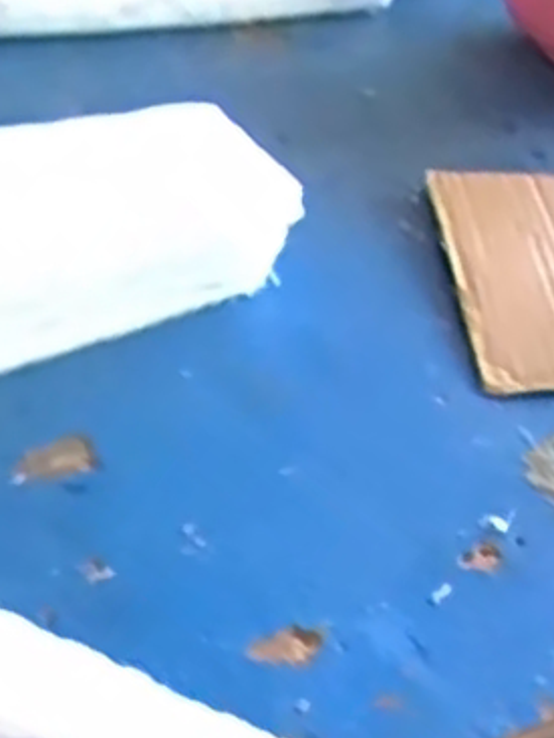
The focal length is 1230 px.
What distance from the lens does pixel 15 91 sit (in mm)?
649

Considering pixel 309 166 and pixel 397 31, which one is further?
pixel 397 31

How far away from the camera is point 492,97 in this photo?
0.691m

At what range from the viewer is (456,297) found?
1.846 feet

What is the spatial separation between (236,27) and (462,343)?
0.285 metres

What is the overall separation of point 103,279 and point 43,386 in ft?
0.174

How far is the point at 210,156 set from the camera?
544mm

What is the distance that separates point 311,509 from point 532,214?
0.209 metres

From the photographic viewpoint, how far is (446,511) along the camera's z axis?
1.558 ft

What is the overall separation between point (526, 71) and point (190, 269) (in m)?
0.282

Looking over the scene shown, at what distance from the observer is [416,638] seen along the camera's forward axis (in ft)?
1.420

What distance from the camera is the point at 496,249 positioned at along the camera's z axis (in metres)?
0.580

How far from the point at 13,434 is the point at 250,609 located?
122 millimetres

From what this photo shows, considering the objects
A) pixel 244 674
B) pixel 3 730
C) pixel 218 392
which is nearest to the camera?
pixel 3 730

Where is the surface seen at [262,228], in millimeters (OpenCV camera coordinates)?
(-6, -62, 546)

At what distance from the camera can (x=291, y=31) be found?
2.411ft

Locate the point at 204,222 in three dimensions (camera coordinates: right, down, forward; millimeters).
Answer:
(-31, -63, 537)

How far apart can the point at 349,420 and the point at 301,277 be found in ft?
0.295

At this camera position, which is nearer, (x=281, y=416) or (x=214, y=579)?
(x=214, y=579)

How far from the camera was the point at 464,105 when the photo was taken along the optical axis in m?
0.686

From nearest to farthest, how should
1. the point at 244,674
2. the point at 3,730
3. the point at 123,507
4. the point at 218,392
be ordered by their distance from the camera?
the point at 3,730 → the point at 244,674 → the point at 123,507 → the point at 218,392

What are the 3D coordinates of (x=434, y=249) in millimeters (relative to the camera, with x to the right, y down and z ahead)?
(75, -57, 586)

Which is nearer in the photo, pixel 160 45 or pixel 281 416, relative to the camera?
pixel 281 416
